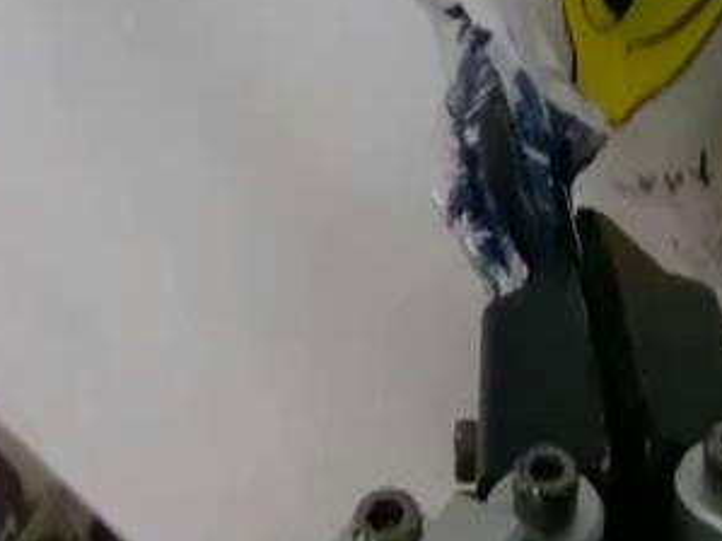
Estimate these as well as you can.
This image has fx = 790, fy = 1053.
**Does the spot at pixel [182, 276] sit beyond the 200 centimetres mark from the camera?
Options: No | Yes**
No

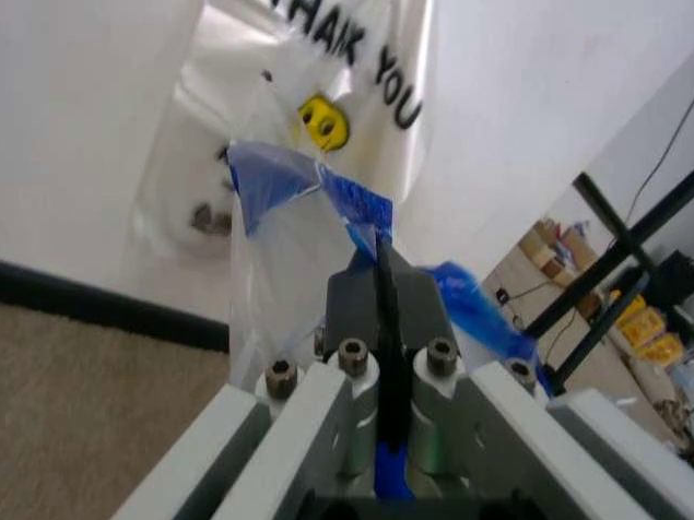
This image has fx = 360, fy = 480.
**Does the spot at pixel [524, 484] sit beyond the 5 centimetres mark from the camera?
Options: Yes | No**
Yes

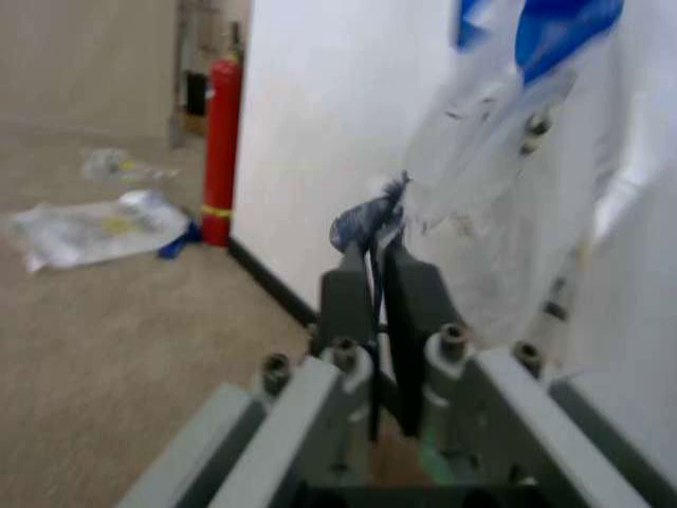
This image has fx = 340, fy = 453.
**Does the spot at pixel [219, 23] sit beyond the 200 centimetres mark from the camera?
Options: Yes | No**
Yes

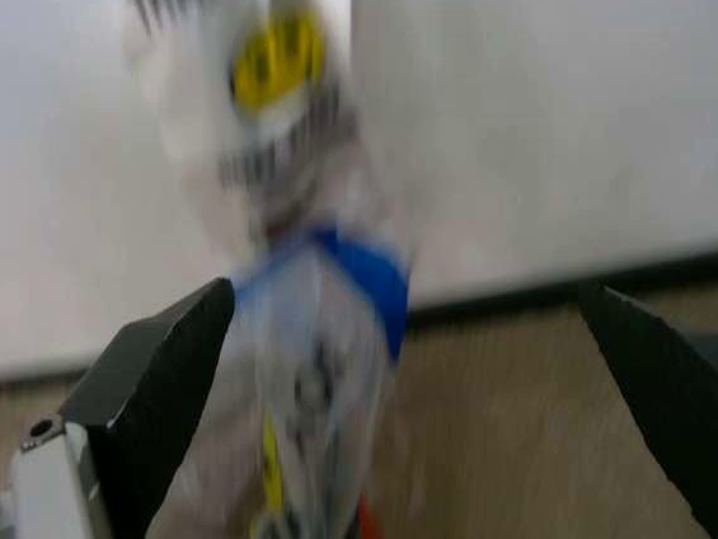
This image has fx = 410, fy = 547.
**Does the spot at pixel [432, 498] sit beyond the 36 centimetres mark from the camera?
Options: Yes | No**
Yes

